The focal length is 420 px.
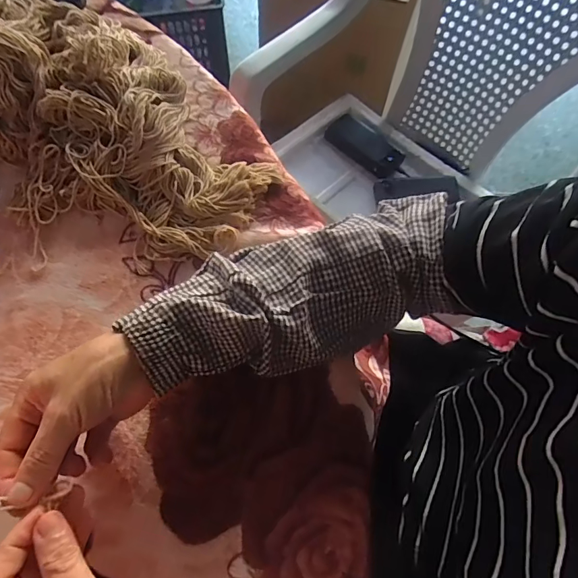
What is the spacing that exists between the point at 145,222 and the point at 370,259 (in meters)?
0.209

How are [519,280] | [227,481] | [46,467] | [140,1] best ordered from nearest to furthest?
1. [46,467]
2. [519,280]
3. [227,481]
4. [140,1]

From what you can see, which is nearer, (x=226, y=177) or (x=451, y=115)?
(x=226, y=177)

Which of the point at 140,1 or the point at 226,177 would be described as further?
the point at 140,1

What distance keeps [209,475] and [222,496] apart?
18 millimetres

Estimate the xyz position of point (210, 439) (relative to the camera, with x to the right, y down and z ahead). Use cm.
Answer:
(-6.4, 12.0, 32.4)

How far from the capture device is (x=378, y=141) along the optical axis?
0.848 metres

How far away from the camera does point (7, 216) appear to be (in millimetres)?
385

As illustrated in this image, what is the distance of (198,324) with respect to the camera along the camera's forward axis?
0.931ft

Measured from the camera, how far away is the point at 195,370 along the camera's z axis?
28.8 centimetres

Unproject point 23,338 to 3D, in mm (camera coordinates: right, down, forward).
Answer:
(-230, 44, 345)

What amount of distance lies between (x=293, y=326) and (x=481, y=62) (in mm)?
702

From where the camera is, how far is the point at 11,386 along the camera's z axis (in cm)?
33.1

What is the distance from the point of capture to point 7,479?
0.814 ft

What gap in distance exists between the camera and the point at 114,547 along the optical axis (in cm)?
29.1

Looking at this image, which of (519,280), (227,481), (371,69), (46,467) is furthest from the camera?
(371,69)

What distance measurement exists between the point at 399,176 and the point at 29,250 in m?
0.676

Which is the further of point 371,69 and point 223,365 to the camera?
point 371,69

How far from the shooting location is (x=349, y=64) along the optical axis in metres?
1.057

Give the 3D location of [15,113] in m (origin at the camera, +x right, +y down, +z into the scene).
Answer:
(-0.262, -0.166, 0.386)

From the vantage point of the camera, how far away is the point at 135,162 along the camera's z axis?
1.267ft

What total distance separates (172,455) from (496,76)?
798 mm

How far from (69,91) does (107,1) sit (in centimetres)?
19.6
